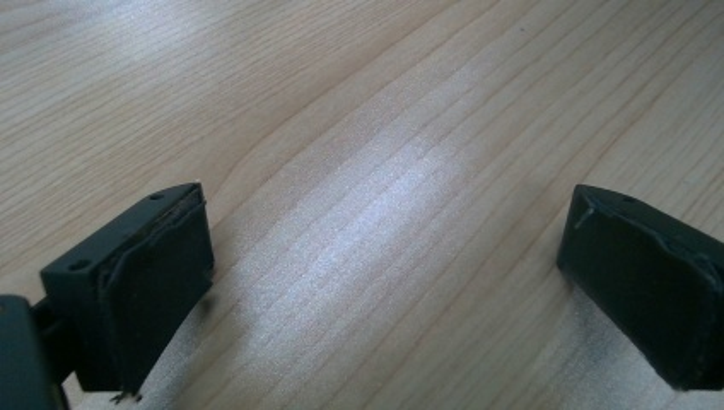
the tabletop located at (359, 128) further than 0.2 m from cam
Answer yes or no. No
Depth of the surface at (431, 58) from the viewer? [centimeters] Estimated at 13 cm.
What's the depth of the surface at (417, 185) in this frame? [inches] I'd estimate 4 in.
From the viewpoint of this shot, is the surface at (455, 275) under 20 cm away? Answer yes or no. Yes
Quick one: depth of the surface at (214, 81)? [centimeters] It's roughly 12 cm from the lens.
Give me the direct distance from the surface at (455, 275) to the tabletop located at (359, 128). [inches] About 2 in, straight-line.
